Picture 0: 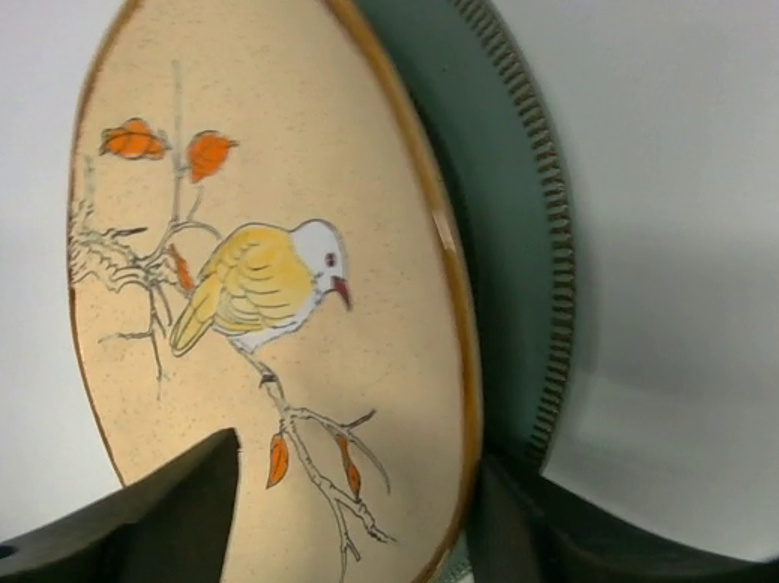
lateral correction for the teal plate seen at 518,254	Right
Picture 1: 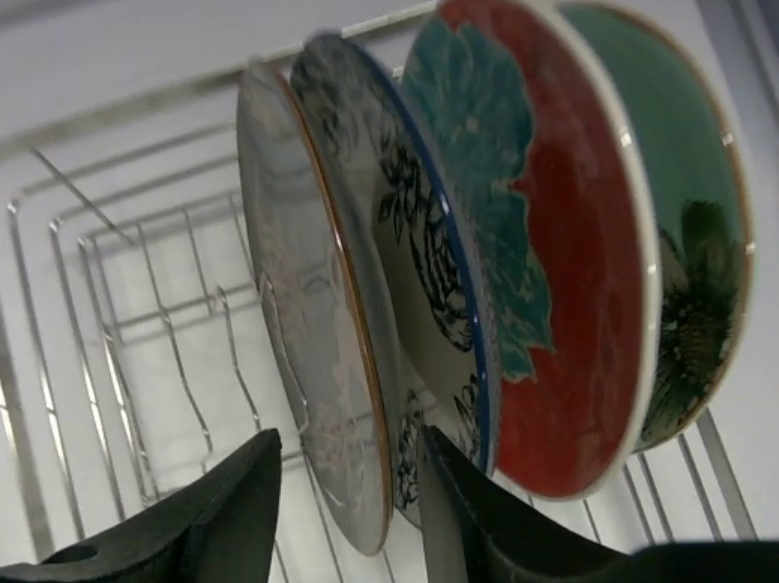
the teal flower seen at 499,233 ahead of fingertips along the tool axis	5.5 in
